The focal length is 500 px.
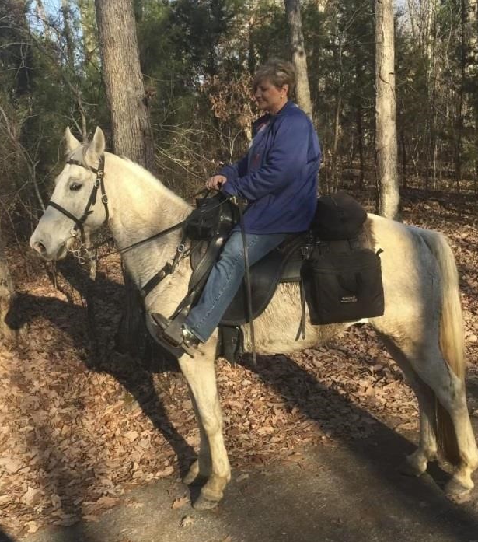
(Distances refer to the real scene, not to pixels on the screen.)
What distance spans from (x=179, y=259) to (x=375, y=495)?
2422 mm

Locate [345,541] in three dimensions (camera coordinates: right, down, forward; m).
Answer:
(0.74, 1.87, 3.43)

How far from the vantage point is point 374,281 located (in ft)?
11.8

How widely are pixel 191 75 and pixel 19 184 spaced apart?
333 inches

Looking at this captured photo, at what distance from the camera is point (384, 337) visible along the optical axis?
4.02 m

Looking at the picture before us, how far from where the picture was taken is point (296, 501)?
3.95 meters

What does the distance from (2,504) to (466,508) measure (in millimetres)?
3726

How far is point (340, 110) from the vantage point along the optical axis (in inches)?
641

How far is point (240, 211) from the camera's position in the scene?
3.61 meters

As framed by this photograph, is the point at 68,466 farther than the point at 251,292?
Yes

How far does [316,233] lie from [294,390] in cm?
270

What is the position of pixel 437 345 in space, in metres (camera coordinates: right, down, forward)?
(1.55, 0.58, 3.87)

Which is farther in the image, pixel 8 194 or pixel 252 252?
pixel 8 194

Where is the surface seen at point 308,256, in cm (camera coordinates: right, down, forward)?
(52, -11, 372)

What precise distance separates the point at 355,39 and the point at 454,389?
14.8m

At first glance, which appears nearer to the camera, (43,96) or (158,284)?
(158,284)

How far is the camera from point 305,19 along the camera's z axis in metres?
16.7

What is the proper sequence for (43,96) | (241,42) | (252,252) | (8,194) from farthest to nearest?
(241,42), (43,96), (8,194), (252,252)

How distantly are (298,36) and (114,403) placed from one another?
35.0ft

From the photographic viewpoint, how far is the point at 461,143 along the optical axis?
45.6ft

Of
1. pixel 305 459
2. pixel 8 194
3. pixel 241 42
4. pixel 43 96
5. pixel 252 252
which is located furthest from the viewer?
pixel 241 42

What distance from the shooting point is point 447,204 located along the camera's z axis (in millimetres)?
14517

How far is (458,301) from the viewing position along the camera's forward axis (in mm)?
3919
